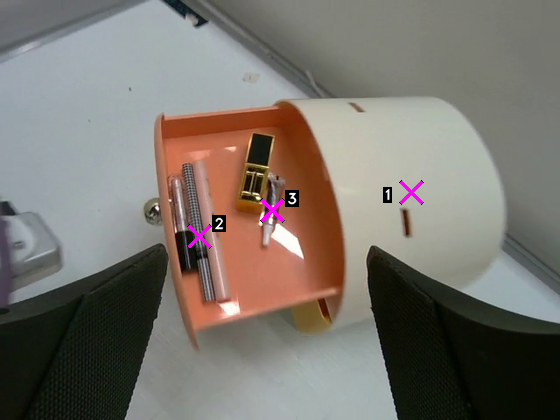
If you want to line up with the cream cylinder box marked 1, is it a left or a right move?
right
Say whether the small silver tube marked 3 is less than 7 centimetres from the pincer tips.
nope
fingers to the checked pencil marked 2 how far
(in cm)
around 15.3 centimetres
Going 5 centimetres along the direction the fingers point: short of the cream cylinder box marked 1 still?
yep
